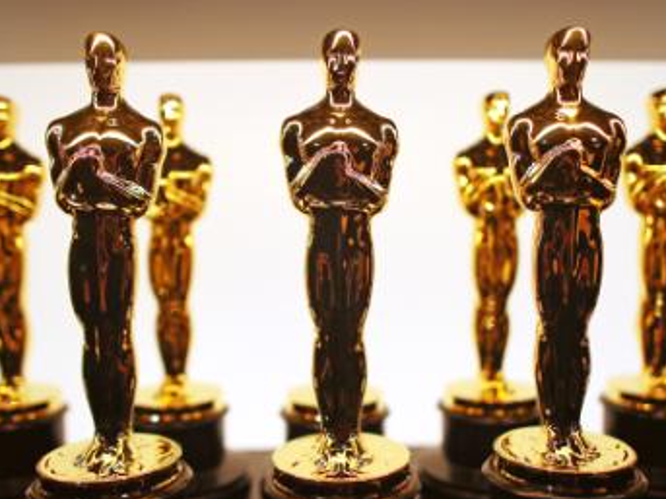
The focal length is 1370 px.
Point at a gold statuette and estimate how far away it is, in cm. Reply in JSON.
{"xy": [665, 255], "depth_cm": 116.7}
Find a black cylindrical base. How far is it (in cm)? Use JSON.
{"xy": [195, 439], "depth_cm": 113.8}
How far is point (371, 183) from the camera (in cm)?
98.1
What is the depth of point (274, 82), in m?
1.336
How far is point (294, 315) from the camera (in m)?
1.372
